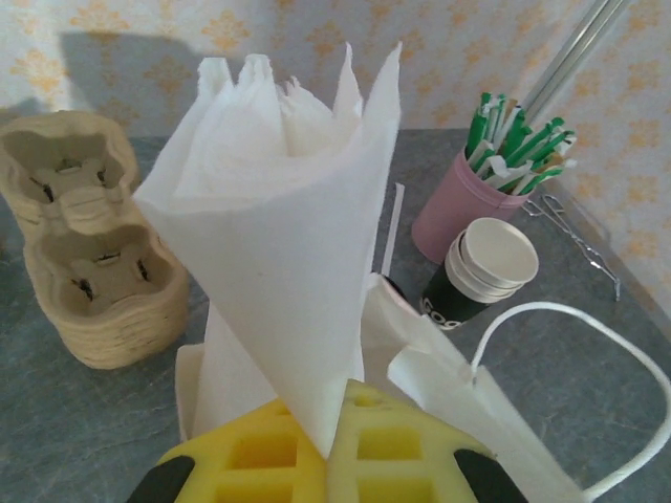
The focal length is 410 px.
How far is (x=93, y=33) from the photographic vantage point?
18.68 inches

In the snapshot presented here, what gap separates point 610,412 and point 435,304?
0.912 ft

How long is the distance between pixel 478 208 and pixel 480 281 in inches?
4.56

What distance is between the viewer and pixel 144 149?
1.929 feet

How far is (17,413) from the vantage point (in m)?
0.366

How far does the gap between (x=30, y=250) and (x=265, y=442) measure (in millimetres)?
316

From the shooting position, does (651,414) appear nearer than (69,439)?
No

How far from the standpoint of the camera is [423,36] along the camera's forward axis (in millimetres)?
640

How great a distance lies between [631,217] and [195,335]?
757mm

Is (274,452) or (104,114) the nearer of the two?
(274,452)

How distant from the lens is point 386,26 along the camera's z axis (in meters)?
0.603

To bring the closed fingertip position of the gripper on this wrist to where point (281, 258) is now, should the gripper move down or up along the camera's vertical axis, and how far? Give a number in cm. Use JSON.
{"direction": "up", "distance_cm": 3.4}

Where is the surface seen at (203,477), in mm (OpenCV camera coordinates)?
(-18, 31, 57)

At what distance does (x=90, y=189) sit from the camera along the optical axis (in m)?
0.343

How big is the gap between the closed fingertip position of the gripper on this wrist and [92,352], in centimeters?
31.6

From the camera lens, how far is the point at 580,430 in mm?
507

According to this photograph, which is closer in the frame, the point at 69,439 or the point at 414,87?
the point at 69,439

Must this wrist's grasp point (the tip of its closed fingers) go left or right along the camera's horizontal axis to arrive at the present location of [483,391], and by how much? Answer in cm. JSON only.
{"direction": "right", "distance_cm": 8.0}

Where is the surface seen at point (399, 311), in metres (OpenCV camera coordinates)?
(0.037, 0.031, 0.218)

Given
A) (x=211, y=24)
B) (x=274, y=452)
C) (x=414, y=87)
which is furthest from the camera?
(x=414, y=87)

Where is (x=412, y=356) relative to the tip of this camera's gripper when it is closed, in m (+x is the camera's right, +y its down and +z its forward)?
(0.043, 0.022, 0.130)

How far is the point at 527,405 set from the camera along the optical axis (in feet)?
1.669

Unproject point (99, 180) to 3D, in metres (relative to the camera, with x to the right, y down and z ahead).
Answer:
(-0.221, -0.068, 0.391)

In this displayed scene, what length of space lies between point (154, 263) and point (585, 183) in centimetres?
79.8

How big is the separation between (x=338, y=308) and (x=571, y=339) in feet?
2.104

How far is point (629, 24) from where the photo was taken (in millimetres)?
688

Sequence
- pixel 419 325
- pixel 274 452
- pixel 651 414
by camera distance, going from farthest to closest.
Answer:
1. pixel 651 414
2. pixel 419 325
3. pixel 274 452
